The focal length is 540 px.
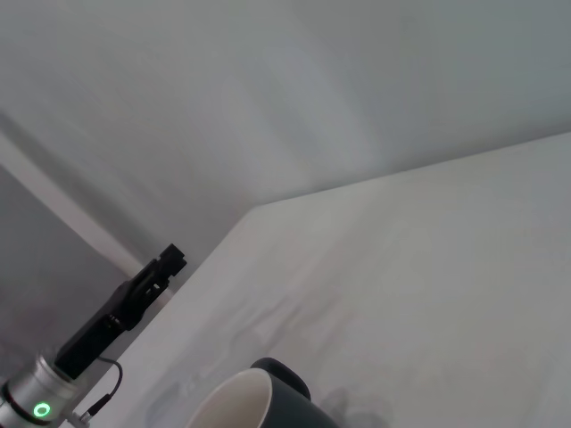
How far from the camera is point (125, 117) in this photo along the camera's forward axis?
37.43 inches

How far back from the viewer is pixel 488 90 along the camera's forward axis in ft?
1.686

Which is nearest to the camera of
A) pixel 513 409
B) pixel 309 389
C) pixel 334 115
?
pixel 513 409

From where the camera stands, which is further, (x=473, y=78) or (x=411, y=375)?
(x=473, y=78)

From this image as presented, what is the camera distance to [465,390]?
331 mm

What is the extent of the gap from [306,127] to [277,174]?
13.7 cm

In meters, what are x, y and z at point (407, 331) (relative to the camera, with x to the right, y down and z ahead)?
(0.088, 0.088, 0.411)

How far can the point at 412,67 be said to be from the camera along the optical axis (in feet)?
1.769

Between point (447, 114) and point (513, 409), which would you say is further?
point (447, 114)

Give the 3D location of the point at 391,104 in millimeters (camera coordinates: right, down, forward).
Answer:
(109, -121, 593)

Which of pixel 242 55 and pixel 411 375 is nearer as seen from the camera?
pixel 411 375

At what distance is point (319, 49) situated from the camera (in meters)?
0.589

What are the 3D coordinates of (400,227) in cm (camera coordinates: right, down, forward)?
(10.9, 1.3, 54.5)

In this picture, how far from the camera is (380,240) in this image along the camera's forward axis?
0.552 meters

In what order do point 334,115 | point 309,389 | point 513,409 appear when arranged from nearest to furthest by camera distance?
point 513,409, point 309,389, point 334,115

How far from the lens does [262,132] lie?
0.762 meters

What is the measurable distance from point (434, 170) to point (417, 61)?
127 millimetres

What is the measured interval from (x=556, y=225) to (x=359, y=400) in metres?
0.191

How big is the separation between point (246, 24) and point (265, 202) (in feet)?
1.146

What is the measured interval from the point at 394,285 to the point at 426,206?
0.366 feet

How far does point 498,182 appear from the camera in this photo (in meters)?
0.492

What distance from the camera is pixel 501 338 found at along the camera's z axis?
34.3 centimetres

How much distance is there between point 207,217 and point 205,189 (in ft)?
0.326
